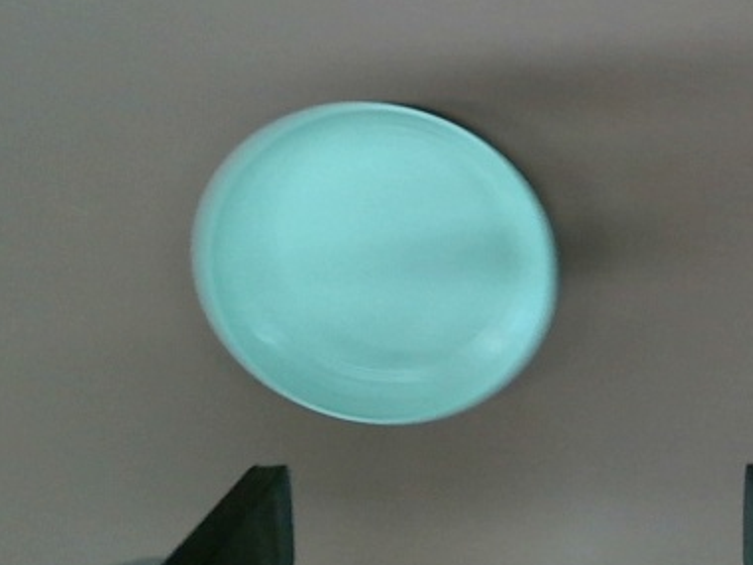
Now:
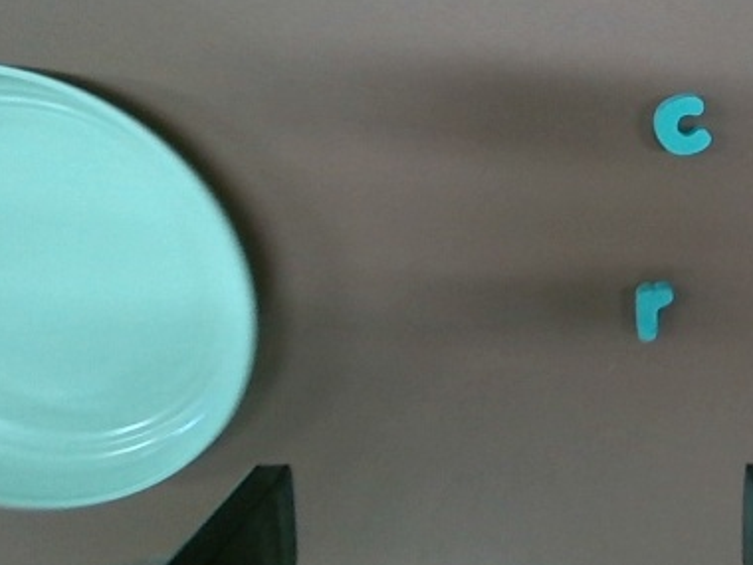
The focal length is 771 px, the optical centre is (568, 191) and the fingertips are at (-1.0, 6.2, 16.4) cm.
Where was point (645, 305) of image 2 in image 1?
out of view
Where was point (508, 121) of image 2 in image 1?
[707, 81]
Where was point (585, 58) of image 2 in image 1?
out of view
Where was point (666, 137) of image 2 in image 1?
out of view
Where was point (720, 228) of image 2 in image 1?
out of view
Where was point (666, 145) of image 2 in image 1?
out of view
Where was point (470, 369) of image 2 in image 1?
[702, 272]
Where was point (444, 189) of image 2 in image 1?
[666, 140]
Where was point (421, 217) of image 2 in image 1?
[652, 164]
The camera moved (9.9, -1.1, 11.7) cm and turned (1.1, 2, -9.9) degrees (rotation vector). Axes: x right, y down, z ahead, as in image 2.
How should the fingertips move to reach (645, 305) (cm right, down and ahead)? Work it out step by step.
Match in image 1: out of view, so can't triangulate
Depth ~ 34.2 cm
Right of the camera = (x - centre x) * depth / focal length = (645 - 568) * 34.2 / 771 = 3.4 cm
Down from the camera = (y - centre y) * depth / focal length = (305 - 191) * 34.2 / 771 = 5.1 cm
From the fingertips = (right, down, depth) - fingertips = (3.4, 5.1, 34.2) - (-1.0, 6.2, 16.4) = (4.4, -1.1, 17.8) cm
Is that point where the fingertips would close? no
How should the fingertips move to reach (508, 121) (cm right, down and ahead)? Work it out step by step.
Match in image 1: (707, 81)
Lens distortion: small
Without the rotation = (707, 81) rotated by (-1.1, -2, 9.9) degrees = (695, 120)
Parallax in x = 695 - 508 = 187 px
Pixels from centre = 695 - 568 = 127 px
Depth = (focal length * move right - pixels from centre * move ahead) / parallax = (771 * 9.9 - 127 * 11.7) / 187 = (7632.9 - 1485.9) / 187 = 6147 / 187 = 32.9 cm
Right of the camera = (x - centre x) * depth / focal length = (508 - 568) * 32.9 / 771 = -2.6 cm
Down from the camera = (y - centre y) * depth / focal length = (121 - 191) * 32.9 / 771 = -3.0 cm
From the fingertips = (right, down, depth) - fingertips = (-2.6, -3.0, 32.9) - (-1.0, 6.2, 16.4) = (-1.6, -9.2, 16.5) cm
Is that point where the fingertips would close? no
